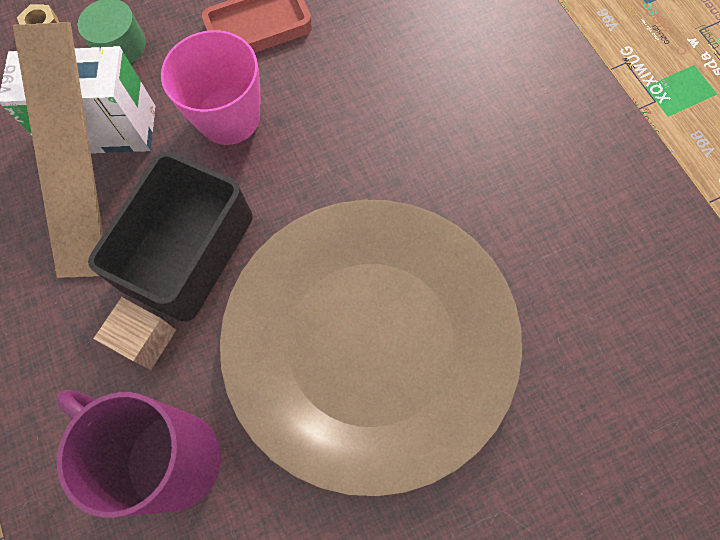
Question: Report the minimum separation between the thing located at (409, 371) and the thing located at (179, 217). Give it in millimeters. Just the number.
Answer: 24

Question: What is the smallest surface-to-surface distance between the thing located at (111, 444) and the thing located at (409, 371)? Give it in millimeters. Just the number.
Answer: 24

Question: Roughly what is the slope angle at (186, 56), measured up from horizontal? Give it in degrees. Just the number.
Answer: 83

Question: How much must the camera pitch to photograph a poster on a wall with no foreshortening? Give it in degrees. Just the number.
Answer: 70

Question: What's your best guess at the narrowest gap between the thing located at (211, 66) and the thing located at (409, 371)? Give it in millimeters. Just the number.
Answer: 98

